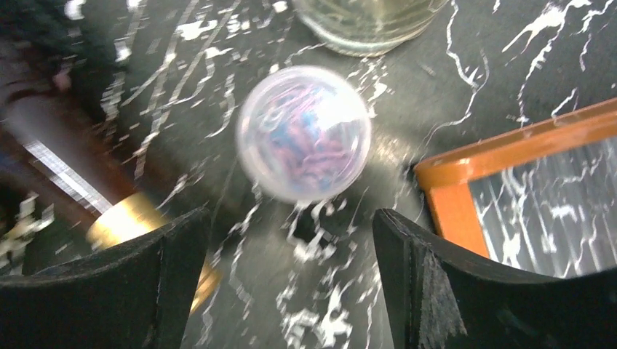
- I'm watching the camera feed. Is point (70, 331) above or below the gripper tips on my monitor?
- below
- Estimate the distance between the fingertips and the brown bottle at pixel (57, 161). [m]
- 0.113 m
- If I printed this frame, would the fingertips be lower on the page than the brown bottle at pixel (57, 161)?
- yes
